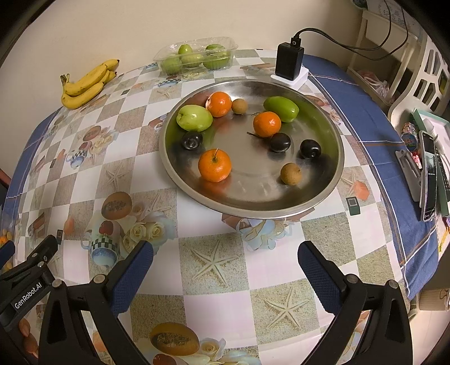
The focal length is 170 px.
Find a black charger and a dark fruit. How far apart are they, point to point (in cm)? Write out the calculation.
Black charger: pixel (289, 53), depth: about 19.8 cm
Dark fruit: pixel (191, 141), depth: about 20.5 cm
Difference across the image: about 22.1 cm
Depth difference = 20.5 - 19.8 = 0.7 cm
Distance = sqrt(difference across the image^2 + depth difference^2) = sqrt(22.1^2 + 0.7^2) = 22.1 cm
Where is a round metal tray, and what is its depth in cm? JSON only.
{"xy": [253, 191], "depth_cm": 19.2}
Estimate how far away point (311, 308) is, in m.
0.132
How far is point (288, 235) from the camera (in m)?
0.169
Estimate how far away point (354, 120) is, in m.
0.242
